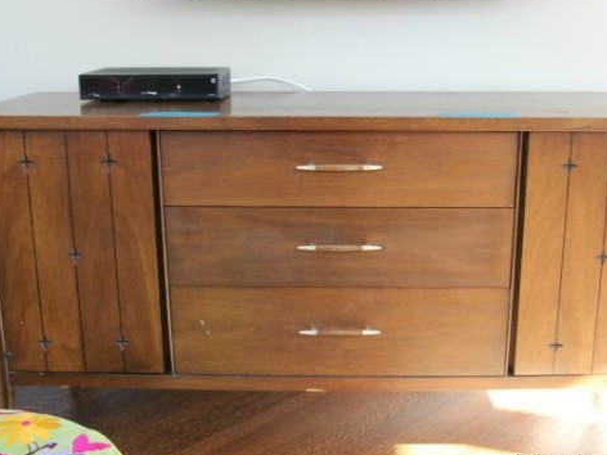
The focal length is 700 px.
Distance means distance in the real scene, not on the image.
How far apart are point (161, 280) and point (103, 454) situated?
0.58 meters

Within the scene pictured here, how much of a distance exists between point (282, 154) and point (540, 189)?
519 mm

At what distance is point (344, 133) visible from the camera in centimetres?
136

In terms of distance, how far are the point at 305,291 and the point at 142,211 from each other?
371mm

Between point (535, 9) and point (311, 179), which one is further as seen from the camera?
point (535, 9)

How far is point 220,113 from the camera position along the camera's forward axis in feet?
4.58

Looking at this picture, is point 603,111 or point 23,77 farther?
point 23,77

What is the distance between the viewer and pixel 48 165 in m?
1.42

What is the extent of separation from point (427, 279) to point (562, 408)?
61 cm

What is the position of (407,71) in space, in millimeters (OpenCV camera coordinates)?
(271, -409, 1804)

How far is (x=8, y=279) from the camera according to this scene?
1.50 metres

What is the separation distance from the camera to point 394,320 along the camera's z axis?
4.77 feet

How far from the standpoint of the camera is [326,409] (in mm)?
1757

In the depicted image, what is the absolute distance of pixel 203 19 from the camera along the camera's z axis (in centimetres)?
181

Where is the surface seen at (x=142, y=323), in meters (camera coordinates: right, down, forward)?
(-0.34, 0.20, 1.49)

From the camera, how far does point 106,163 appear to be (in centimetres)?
141

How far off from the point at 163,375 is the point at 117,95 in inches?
24.6

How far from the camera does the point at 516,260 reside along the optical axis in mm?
1418

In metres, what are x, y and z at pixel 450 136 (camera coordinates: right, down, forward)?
(0.29, -0.18, 1.35)

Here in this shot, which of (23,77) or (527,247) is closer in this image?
(527,247)

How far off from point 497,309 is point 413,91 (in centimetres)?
63
